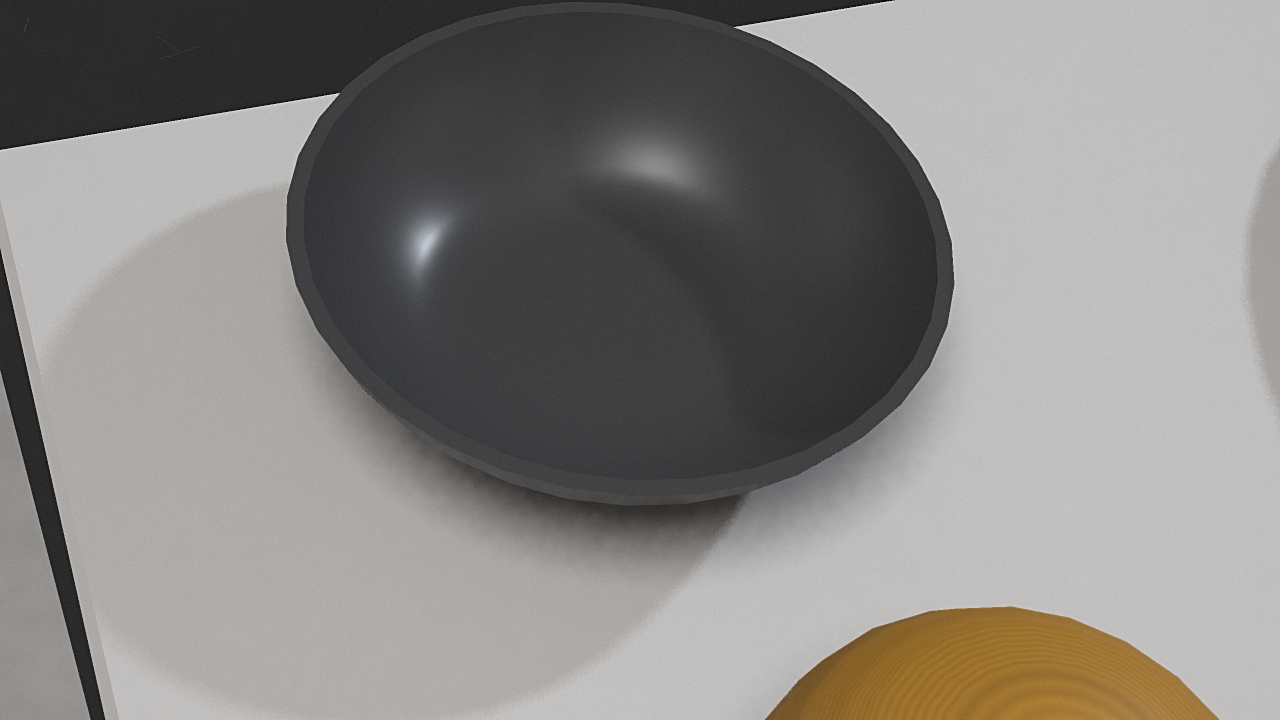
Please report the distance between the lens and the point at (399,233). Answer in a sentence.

The depth is 33.0 cm.

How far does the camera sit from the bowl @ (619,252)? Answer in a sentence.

The bowl @ (619,252) sits about 34.3 cm away.

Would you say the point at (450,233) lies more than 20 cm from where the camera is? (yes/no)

yes

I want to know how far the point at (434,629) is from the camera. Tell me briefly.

29.0 cm or so.

